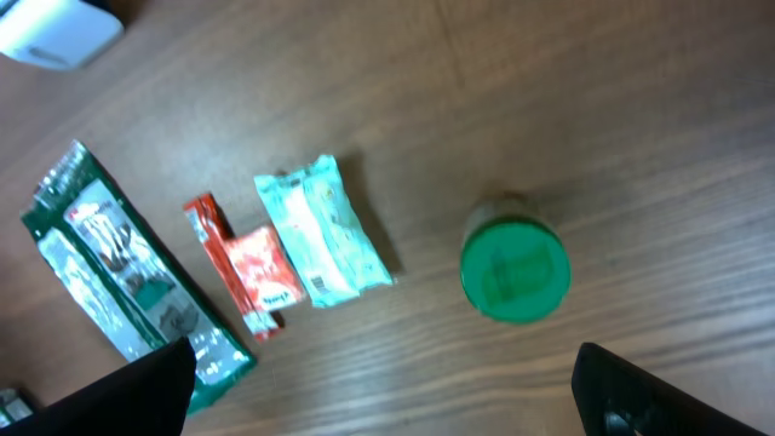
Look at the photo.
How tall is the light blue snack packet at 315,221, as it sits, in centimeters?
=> 3.4
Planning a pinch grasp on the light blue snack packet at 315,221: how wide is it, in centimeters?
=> 7.0
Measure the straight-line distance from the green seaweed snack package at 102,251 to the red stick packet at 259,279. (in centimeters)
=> 18.8
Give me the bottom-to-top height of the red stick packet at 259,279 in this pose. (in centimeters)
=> 2.6
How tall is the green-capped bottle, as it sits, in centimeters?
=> 8.4
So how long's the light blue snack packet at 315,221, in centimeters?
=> 11.7
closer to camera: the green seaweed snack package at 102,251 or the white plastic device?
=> white plastic device
